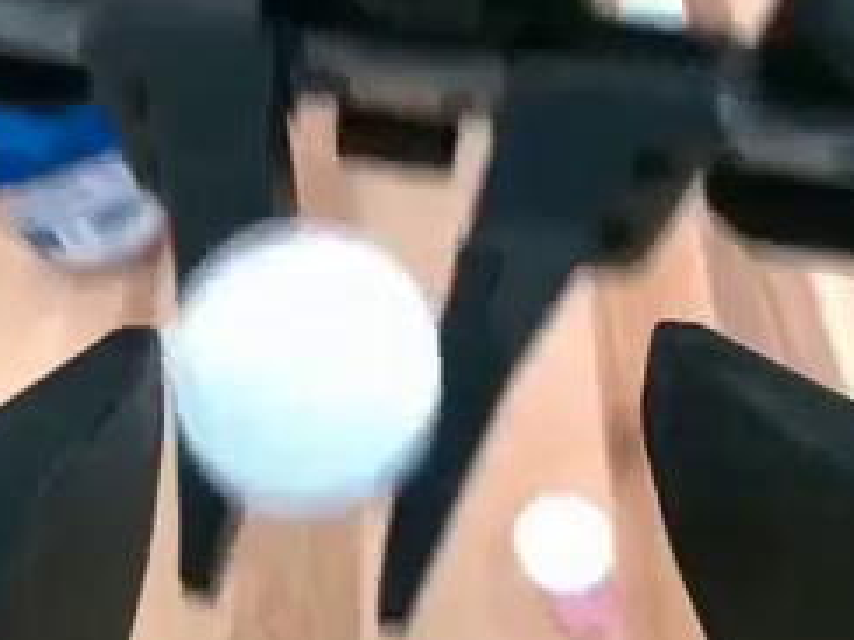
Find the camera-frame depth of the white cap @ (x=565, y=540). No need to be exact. 32 centimetres, roughly.
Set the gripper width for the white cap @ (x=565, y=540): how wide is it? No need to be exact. Just about 3 centimetres.
